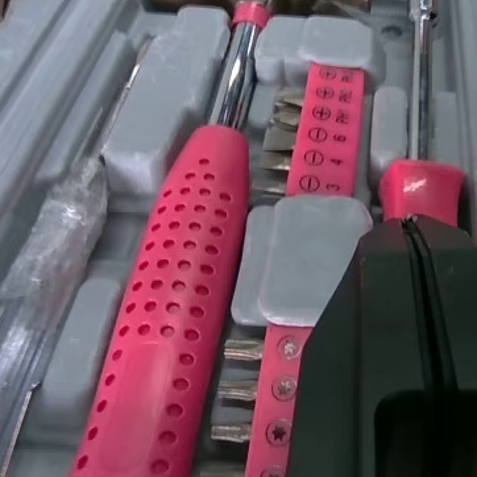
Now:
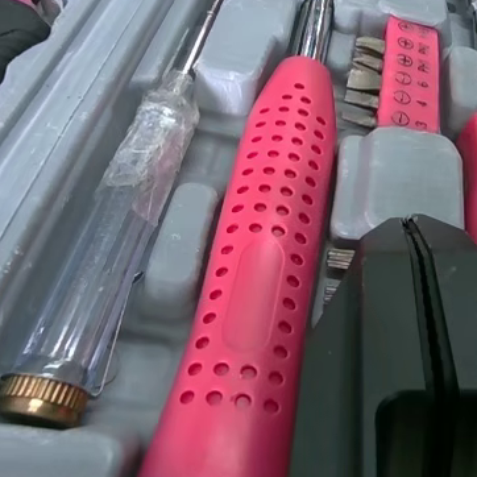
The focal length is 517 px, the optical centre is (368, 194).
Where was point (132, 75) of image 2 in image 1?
[36, 172]
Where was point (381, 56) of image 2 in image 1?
[299, 110]
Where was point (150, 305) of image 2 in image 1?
[49, 414]
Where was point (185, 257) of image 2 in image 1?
[82, 363]
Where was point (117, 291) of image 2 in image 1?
[12, 408]
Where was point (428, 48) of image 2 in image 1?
[351, 93]
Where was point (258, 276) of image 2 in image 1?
[142, 384]
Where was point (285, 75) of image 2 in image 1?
[191, 151]
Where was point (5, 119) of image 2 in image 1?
out of view
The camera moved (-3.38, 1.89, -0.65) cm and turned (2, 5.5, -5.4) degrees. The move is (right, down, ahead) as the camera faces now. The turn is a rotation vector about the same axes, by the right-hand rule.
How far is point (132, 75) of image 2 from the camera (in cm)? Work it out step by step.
Same point in image 1: (36, 172)
Lens distortion: small
Without the rotation = (36, 172) rotated by (-2, -5.5, 5.4) degrees = (-35, 153)
Parallax in x = -35 - 132 = -167 px
Pixels from centre = -35 - 368 = -403 px
Depth = (focal length · move right - pixels from centre · move ahead) / parallax = (517 · (-3.38) - (-403) · (-0.65)) / (-167) = (-1747.46 - 261.95) / (-167) = -2009.41 / (-167) = 12.0 cm
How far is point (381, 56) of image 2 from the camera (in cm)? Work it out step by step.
Same point in image 1: (299, 110)
Lens distortion: small
Without the rotation = (299, 110) rotated by (-2, -5.5, 5.4) degrees = (256, 119)
Parallax in x = 256 - 381 = -125 px
Pixels from centre = 256 - 368 = -112 px
Depth = (focal length · move right - pixels from centre · move ahead) / parallax = (517 · (-3.38) - (-112) · (-0.65)) / (-125) = (-1747.46 - 72.8) / (-125) = -1820.26 / (-125) = 14.6 cm
